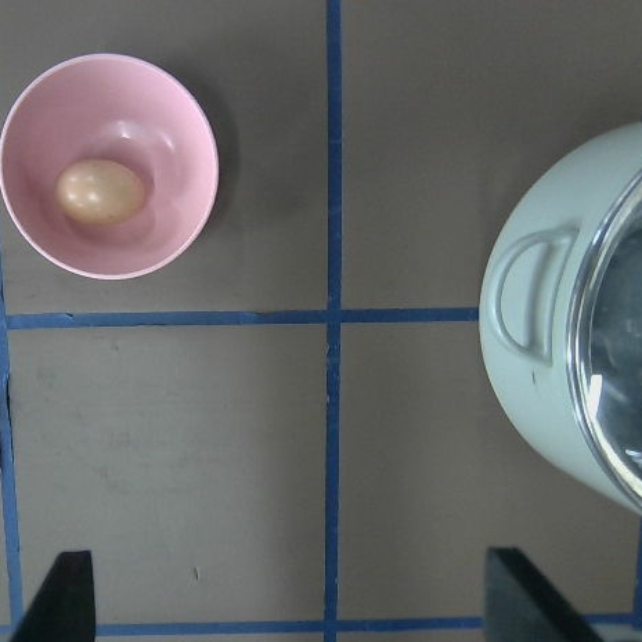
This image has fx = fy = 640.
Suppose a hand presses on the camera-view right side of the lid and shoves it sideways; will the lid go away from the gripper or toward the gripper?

Toward the gripper

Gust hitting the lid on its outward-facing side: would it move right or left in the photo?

Left

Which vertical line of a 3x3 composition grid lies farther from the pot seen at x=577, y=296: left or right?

Left

